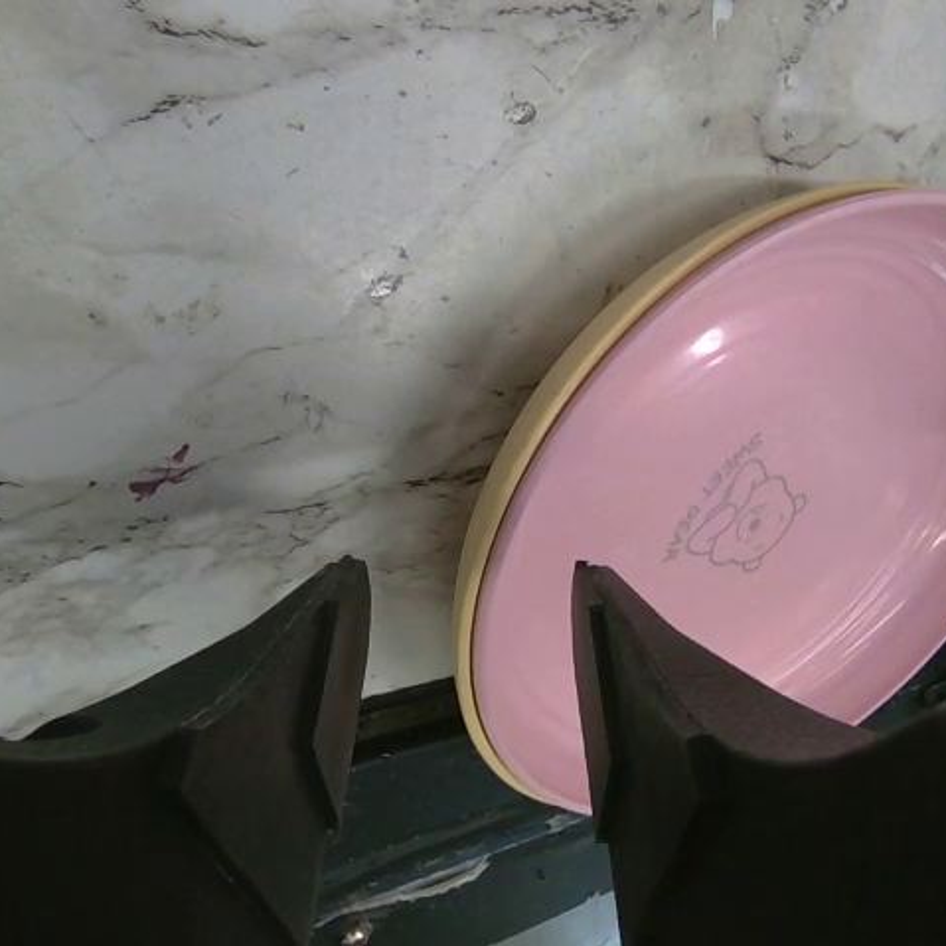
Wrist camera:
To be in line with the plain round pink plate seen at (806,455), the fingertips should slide 9.8 centimetres to the right.
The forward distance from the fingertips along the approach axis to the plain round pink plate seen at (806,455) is 7.4 centimetres.
